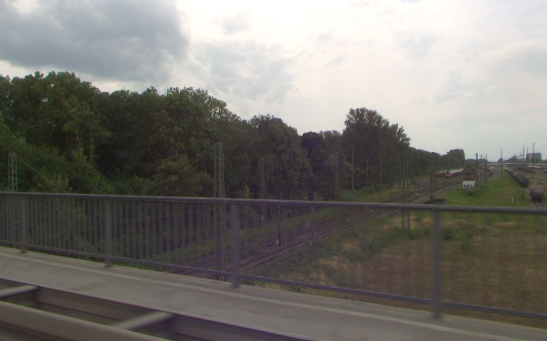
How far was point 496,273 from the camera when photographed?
146 ft

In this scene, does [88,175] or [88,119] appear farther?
[88,119]

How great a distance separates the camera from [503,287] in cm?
3925

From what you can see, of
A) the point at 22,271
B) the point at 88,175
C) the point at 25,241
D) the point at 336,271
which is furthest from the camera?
the point at 88,175

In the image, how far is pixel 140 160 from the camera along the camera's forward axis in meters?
78.2

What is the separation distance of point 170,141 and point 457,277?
47712 millimetres

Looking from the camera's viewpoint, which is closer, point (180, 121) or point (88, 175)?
point (88, 175)

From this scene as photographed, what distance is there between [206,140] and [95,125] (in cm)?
1662

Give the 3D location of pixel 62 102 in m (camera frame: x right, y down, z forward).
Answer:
(-32.16, -9.89, 78.89)

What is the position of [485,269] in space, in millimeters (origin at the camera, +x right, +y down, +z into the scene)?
(19677, 8853, 46312)

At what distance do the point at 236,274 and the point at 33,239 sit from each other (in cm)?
3645

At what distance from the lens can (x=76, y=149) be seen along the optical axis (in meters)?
73.8

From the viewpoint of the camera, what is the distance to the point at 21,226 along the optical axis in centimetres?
872

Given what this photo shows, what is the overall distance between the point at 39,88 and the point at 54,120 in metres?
6.69

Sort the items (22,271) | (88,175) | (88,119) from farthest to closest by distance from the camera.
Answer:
(88,119) > (88,175) > (22,271)

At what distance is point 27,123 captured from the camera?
7379 cm

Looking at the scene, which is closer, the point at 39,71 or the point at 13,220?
the point at 13,220

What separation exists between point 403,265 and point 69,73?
191ft

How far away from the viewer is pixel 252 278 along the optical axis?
43.8 metres

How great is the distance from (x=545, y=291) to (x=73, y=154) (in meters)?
65.4

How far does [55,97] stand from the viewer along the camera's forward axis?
258 ft

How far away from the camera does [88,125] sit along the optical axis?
76257 millimetres

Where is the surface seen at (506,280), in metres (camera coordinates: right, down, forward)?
(19.53, 8.90, 41.57)
